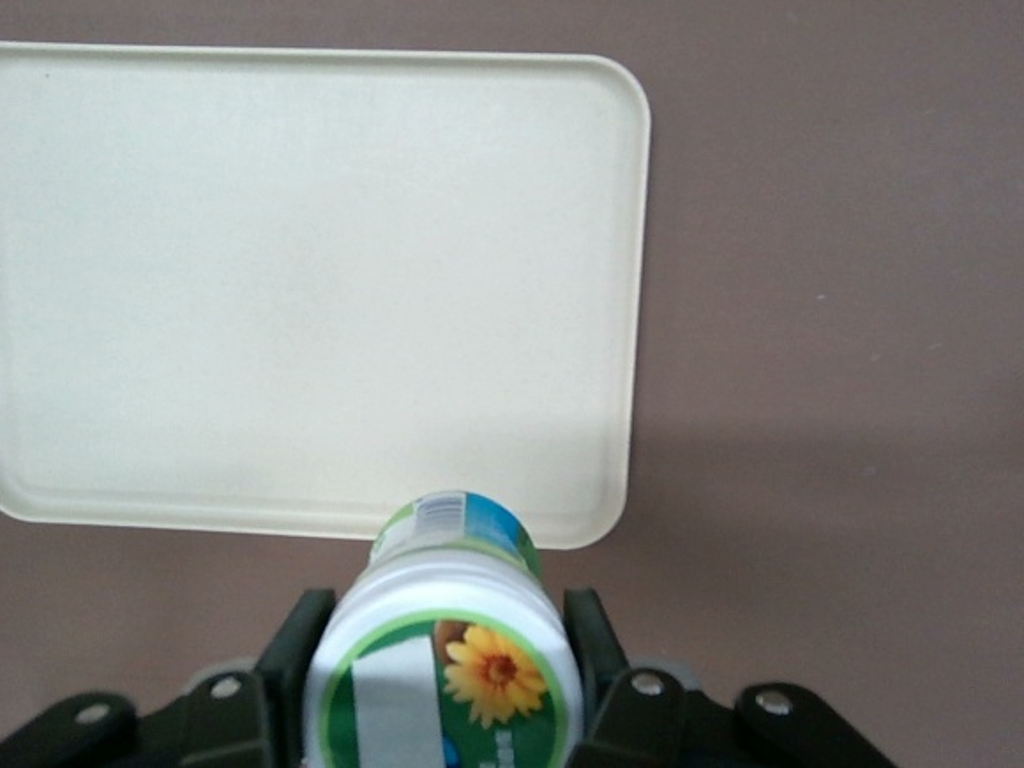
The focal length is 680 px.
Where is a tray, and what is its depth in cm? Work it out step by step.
Position in the image: (281, 290)
Edges: (284, 531), (295, 50)
Apparent size = sqrt((295 - 284)**2 + (531 - 50)**2) = 481 px
Physical size ~ 27.1 cm
Distance from the camera = focal length * physical size / apparent size = 680 * 27.1 / 481 = 38.3 cm
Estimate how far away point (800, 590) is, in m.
0.402
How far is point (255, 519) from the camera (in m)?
0.404
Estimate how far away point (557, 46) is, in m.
0.357
